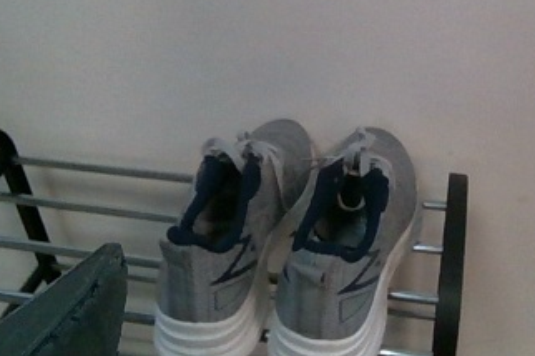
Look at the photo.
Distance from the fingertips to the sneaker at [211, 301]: 389mm.
